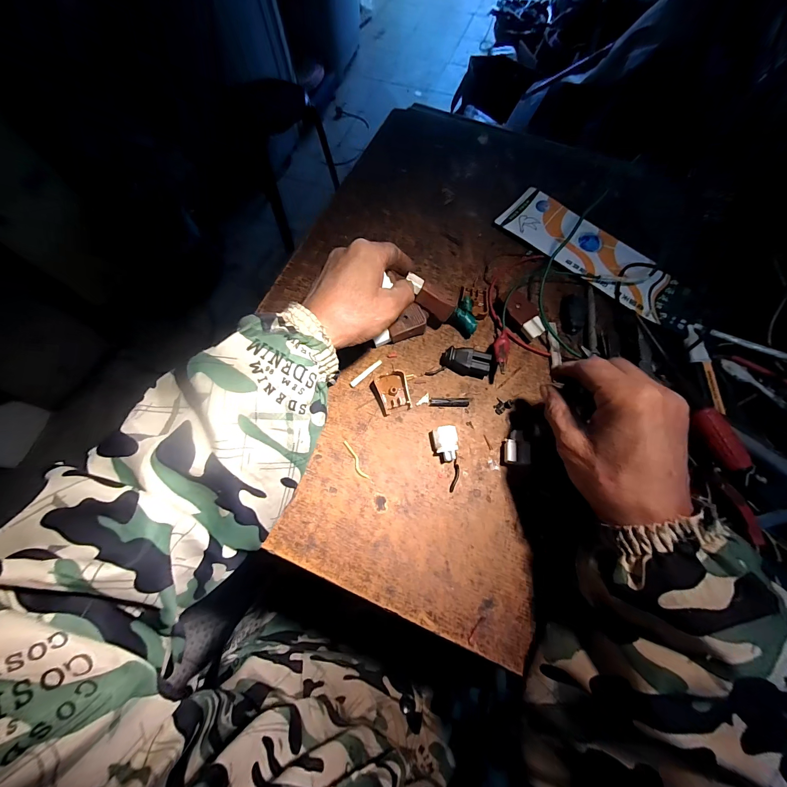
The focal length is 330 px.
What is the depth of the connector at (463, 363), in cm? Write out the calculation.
Endpoints: (440, 356), (491, 368)
Physical span: about 5.4 cm
Span in pixels = sqrt((491 - 440)^2 + (368 - 356)^2) = 52 px
Depth = focal length * physical span / span in pixels = 330 * 5.4 / 52 = 34.3 cm
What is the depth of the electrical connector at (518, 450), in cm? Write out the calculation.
Endpoints: (516, 430), (516, 465)
Physical span: about 3.4 cm
Span in pixels = 465 - 430 = 35 px
Depth = focal length * physical span / span in pixels = 330 * 3.4 / 35 = 32.1 cm
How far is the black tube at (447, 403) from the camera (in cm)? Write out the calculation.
Endpoints: (428, 402), (469, 402)
Physical span: about 4.1 cm
Span in pixels = 469 - 428 = 41 px
Depth = focal length * physical span / span in pixels = 330 * 4.1 / 41 = 33.0 cm
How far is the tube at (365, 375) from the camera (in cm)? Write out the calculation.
Endpoints: (350, 386), (381, 360)
Physical span: about 4.2 cm
Span in pixels = sqrt((381 - 350)^2 + (386 - 360)^2) = 40 px
Depth = focal length * physical span / span in pixels = 330 * 4.2 / 40 = 34.6 cm
